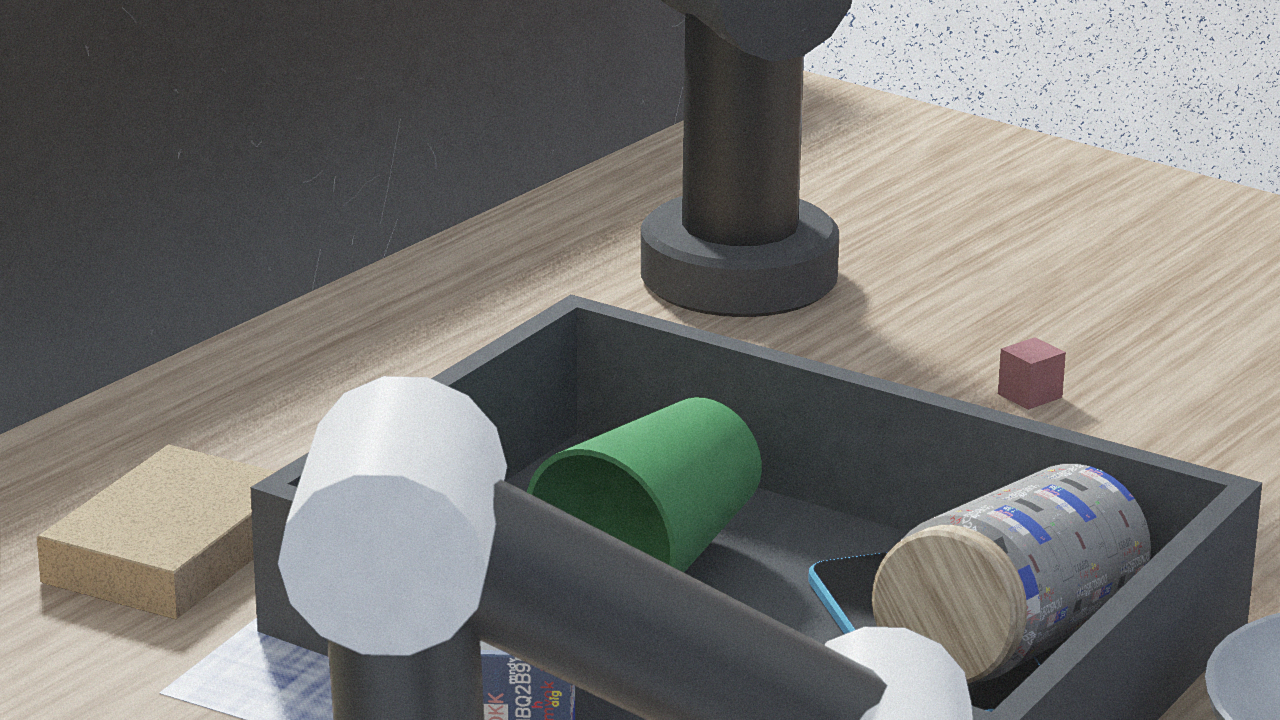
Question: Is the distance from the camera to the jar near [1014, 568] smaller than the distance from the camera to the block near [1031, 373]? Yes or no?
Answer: yes

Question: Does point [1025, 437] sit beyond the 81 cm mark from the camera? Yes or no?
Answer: yes

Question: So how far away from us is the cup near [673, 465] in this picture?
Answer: approx. 146 cm

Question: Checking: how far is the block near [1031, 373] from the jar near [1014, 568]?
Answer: approx. 35 cm

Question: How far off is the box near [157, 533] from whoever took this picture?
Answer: approx. 150 cm

